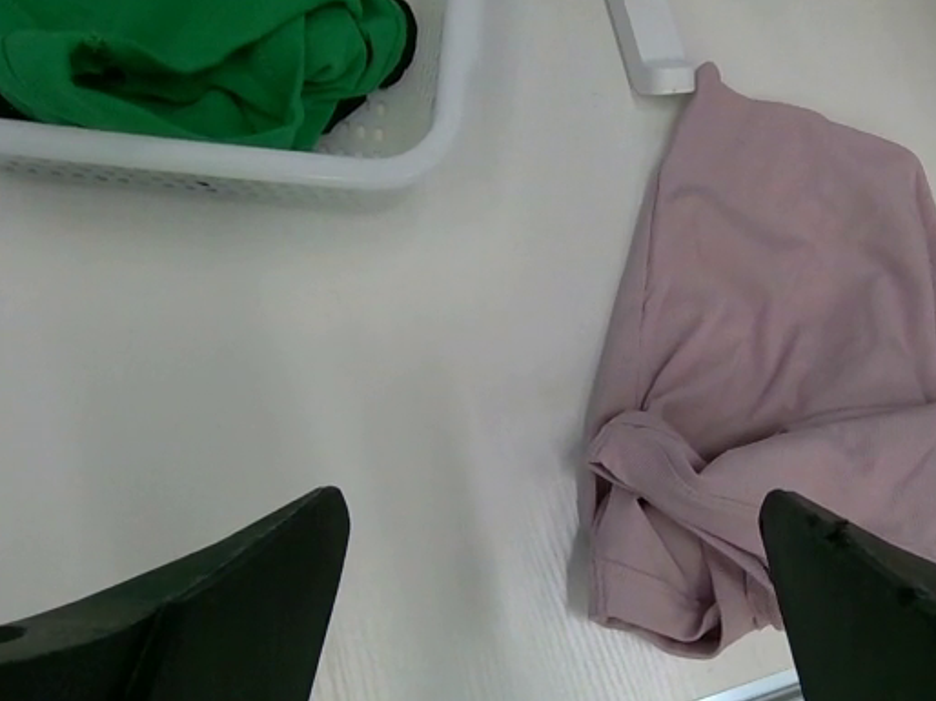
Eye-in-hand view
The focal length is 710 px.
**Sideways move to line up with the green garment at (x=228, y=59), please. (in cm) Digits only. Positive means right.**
-14.8

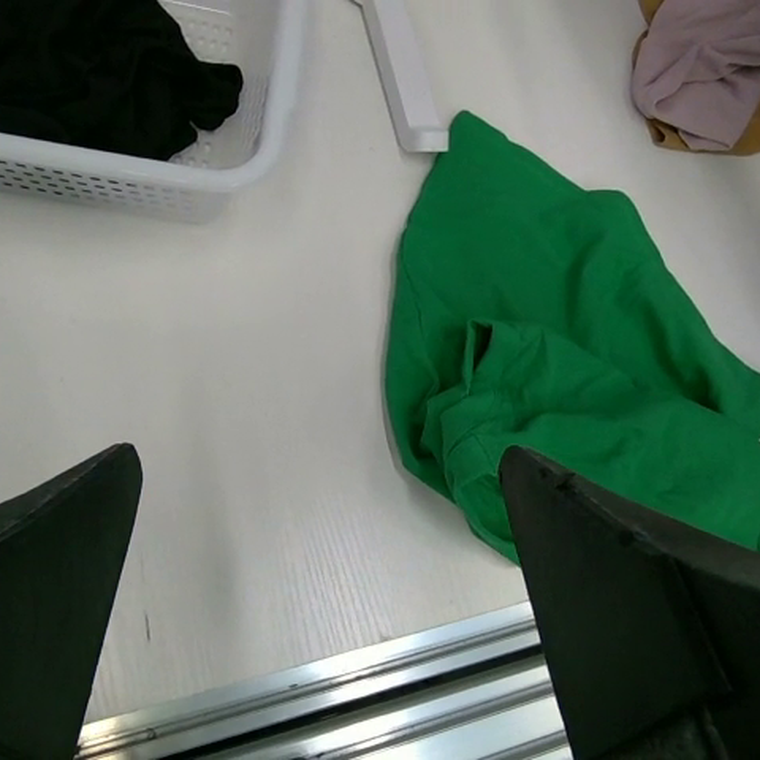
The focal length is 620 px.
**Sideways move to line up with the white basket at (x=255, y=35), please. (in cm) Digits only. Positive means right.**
-5.6

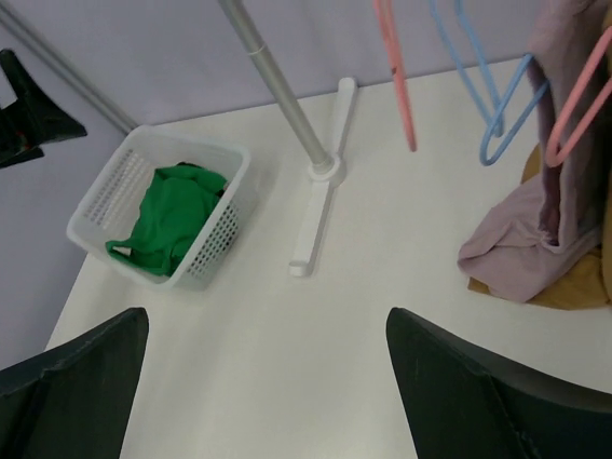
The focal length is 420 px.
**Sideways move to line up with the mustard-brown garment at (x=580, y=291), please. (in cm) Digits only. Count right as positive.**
32.6

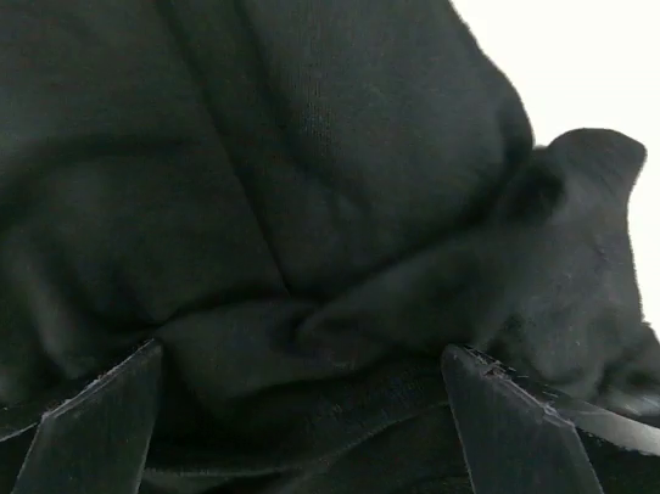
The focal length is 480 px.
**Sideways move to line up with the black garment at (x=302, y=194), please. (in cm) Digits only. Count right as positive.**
-0.1

